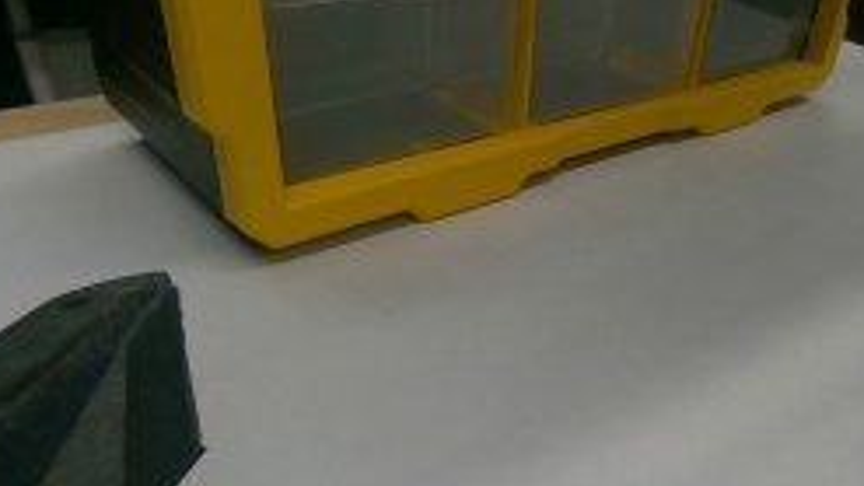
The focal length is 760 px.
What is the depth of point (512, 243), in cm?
32.0
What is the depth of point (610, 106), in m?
0.384
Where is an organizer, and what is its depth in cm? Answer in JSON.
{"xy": [355, 75], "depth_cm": 28.1}
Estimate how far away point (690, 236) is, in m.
0.339
